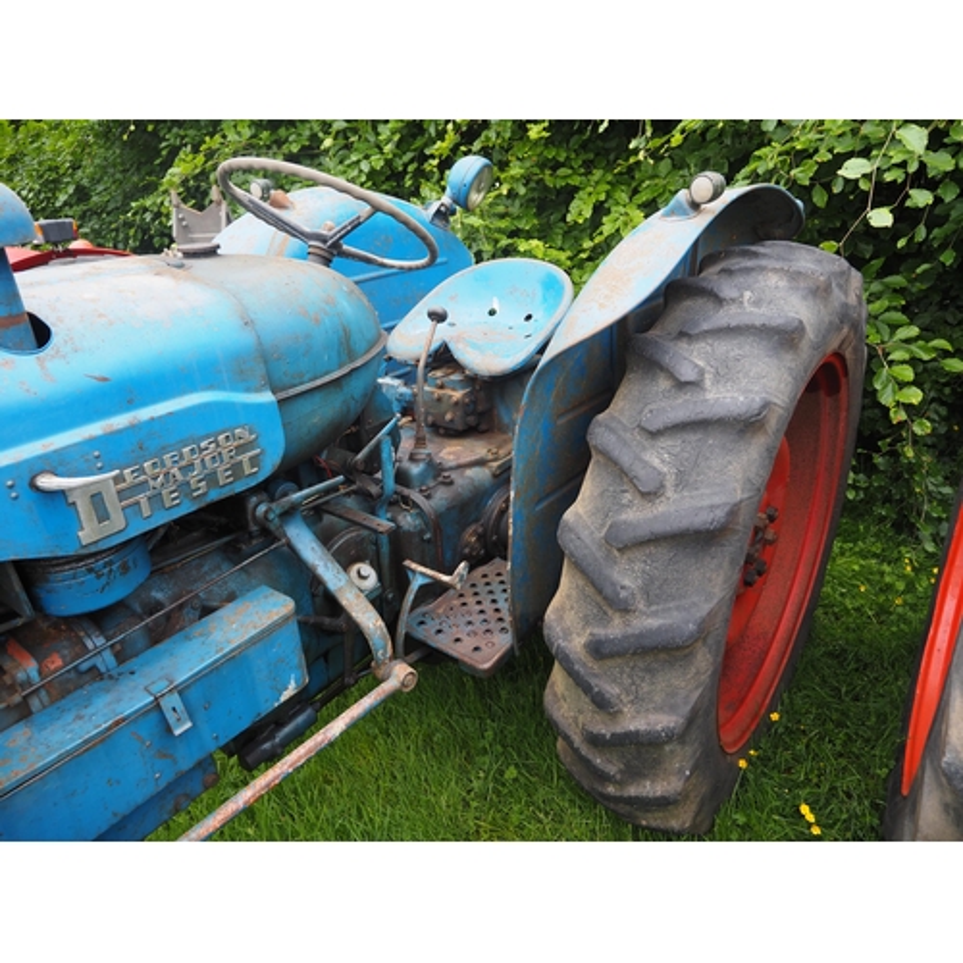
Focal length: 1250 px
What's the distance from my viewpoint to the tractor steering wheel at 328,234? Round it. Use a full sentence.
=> The camera sees the tractor steering wheel at 328,234 at a depth of 9 feet.
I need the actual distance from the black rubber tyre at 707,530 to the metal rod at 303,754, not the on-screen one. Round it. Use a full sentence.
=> Going straight from the black rubber tyre at 707,530 to the metal rod at 303,754 covers 3 feet.
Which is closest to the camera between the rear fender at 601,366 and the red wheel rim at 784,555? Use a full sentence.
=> Of the rear fender at 601,366 and the red wheel rim at 784,555, the lower depth value goes to the rear fender.
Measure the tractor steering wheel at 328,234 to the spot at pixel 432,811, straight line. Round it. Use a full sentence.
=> The distance from the tractor steering wheel at 328,234 to the spot at pixel 432,811 is 4 feet.
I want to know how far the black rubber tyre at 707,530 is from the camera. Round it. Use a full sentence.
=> The black rubber tyre at 707,530 is at a depth of 7 feet.
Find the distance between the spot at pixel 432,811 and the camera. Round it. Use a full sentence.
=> The spot at pixel 432,811 is at a depth of 9 feet.
